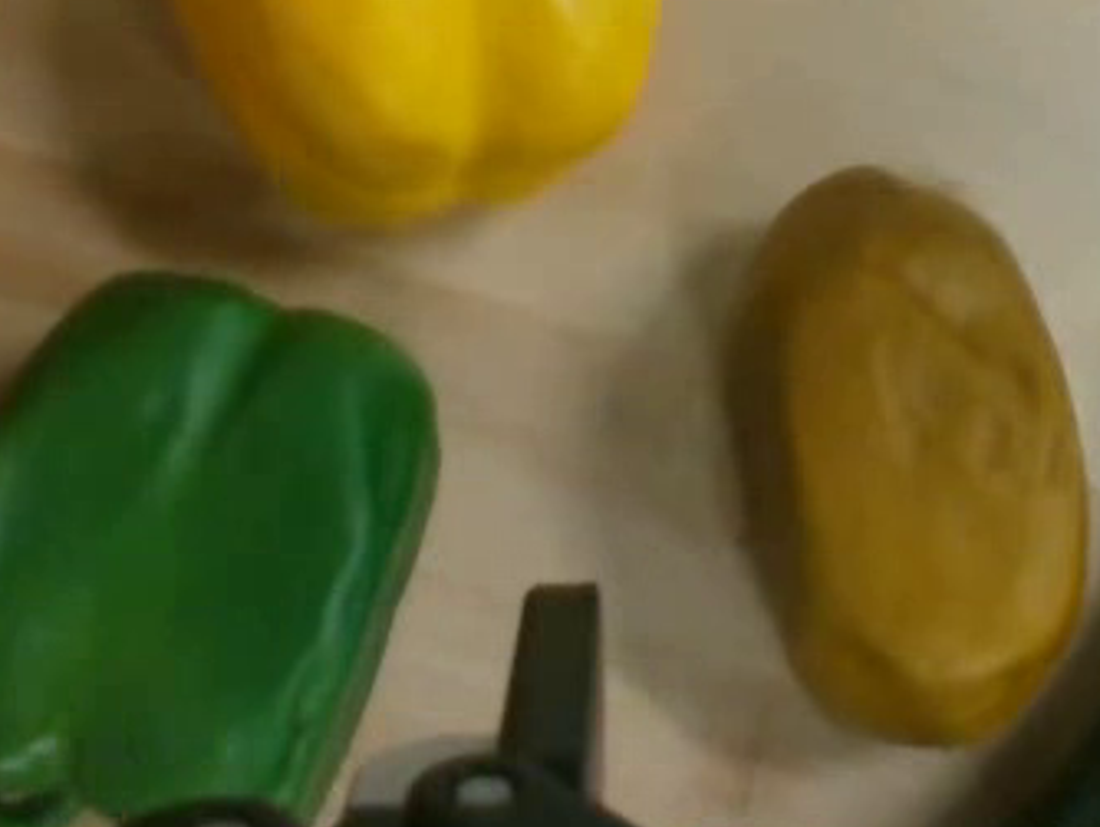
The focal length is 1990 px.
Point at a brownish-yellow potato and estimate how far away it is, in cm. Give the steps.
Pixel: (904, 413)
Opposite edges: (858, 168), (960, 739)
Size in pixels = √((960 - 858)² + (739 - 168)²) = 580 px
True size ≈ 9.0 cm
Distance = focal length · true size / size in pixels = 1990 · 9.0 / 580 = 30.9 cm
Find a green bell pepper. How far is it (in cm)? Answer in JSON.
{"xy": [143, 617], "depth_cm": 26.5}
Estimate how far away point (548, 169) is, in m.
0.31
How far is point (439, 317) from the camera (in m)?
0.34
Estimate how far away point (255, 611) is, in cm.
26.7
